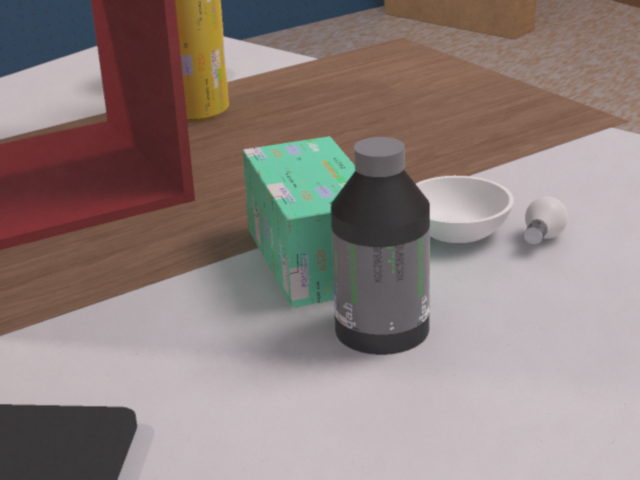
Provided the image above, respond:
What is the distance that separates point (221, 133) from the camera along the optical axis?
1023 mm

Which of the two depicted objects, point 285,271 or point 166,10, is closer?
point 285,271

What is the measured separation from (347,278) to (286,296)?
0.088 metres

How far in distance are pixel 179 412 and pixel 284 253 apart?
0.461 feet

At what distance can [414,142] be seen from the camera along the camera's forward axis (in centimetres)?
98.7

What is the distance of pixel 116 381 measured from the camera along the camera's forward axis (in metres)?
0.675

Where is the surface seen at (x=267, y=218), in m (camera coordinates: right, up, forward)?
(-0.036, 0.015, 0.769)

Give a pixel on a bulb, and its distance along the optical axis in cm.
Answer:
(544, 219), 79.5 cm

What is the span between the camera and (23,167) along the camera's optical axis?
949mm

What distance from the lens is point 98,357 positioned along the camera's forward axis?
2.294 ft

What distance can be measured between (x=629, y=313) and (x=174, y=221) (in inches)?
13.80

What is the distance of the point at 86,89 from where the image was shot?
114.7cm

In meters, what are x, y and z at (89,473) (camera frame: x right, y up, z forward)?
(-0.120, -0.122, 0.580)

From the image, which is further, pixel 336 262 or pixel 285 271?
pixel 285 271

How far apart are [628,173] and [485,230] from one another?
18.6 cm

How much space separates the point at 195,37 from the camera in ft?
3.307

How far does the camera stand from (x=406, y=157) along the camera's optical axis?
95.8cm

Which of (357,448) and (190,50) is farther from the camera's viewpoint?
(190,50)

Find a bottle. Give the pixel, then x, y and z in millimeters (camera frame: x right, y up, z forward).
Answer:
(381, 253), at (36, -8, 656)
